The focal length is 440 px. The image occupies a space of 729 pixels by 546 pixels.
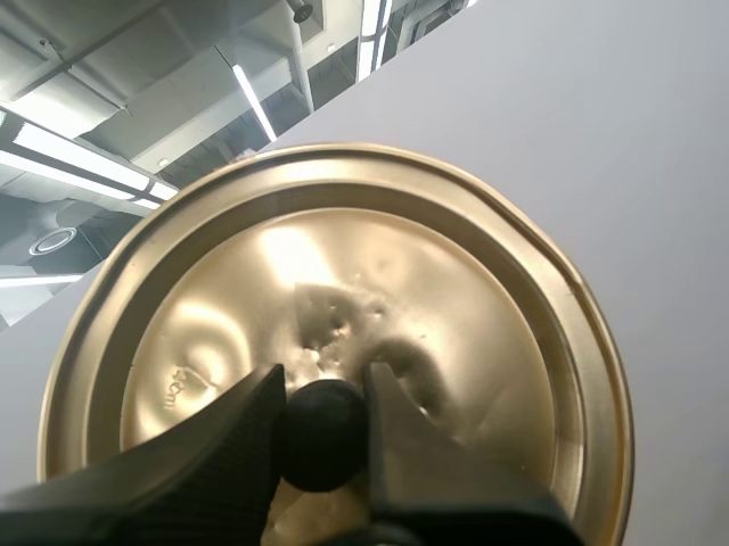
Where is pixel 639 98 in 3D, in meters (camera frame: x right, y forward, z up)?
(0.239, 0.392, 0.154)

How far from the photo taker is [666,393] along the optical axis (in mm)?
322

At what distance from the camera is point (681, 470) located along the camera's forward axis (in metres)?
0.308

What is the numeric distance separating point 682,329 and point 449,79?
276 mm

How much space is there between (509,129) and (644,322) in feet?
0.631

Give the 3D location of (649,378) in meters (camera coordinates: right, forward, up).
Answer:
(0.207, 0.327, -0.081)

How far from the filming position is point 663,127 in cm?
38.3

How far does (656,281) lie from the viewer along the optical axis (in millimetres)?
348

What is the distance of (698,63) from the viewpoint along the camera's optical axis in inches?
15.56

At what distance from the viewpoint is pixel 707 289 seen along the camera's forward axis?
0.343 meters

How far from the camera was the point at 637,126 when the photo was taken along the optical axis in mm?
387

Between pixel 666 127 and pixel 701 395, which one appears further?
pixel 666 127

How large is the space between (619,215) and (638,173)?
0.043 m

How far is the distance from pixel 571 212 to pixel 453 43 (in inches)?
7.08

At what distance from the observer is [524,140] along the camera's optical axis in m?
0.384

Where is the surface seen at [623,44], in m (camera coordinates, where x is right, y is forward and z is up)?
(0.226, 0.394, 0.203)

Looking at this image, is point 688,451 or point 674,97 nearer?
point 688,451

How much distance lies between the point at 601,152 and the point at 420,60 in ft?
0.584

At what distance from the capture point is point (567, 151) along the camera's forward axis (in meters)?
0.385

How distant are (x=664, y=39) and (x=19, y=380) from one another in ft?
1.910
